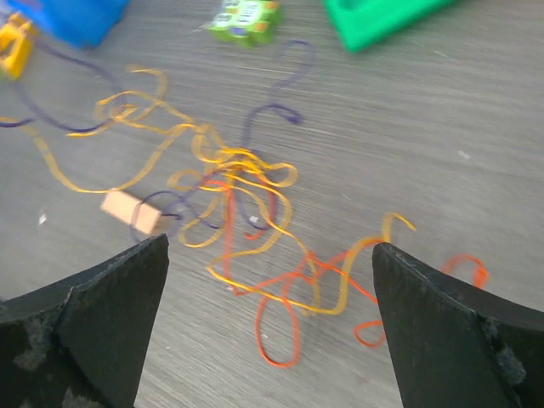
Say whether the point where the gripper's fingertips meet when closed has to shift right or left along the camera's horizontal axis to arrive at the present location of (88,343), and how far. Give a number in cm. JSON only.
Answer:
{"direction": "left", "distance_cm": 4.3}

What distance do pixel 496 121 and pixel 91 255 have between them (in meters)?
0.39

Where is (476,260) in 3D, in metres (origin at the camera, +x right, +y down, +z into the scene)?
(0.139, 0.038, 0.246)

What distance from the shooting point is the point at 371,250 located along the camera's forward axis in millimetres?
275

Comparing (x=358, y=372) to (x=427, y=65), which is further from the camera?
(x=427, y=65)

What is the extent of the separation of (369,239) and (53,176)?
38.1 cm

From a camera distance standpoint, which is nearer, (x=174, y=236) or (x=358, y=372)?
(x=358, y=372)

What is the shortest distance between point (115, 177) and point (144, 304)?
1.023 feet

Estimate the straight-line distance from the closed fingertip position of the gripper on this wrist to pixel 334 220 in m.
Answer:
0.15

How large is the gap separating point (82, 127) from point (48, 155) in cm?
6.2

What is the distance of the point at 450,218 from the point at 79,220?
37.1cm

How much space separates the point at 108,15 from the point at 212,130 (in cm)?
24.8

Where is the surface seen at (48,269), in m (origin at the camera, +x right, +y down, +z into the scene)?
(-0.246, 0.073, 0.405)

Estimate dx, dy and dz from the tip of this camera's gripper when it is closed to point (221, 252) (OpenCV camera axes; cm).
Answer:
(-4.3, 2.5, 17.6)

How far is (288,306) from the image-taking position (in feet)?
0.95

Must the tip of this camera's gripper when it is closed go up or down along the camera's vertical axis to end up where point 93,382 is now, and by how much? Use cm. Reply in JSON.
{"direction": "down", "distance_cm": 2.7}

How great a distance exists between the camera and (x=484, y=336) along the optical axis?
70 millimetres

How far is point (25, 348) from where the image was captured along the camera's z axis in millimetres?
66

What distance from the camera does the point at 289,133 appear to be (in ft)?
1.09

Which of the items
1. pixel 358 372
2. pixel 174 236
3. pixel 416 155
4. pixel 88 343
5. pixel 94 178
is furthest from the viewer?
pixel 94 178

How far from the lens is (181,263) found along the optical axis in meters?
0.34

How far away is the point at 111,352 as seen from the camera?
10.1 centimetres

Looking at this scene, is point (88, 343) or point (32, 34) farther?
point (32, 34)

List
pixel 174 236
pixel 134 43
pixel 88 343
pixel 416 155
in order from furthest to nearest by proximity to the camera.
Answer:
pixel 134 43 → pixel 174 236 → pixel 416 155 → pixel 88 343

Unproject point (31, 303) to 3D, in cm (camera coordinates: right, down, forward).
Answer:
(-5.2, 2.2, 8.0)

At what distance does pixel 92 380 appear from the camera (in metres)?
0.09

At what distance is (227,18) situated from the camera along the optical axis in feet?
1.23
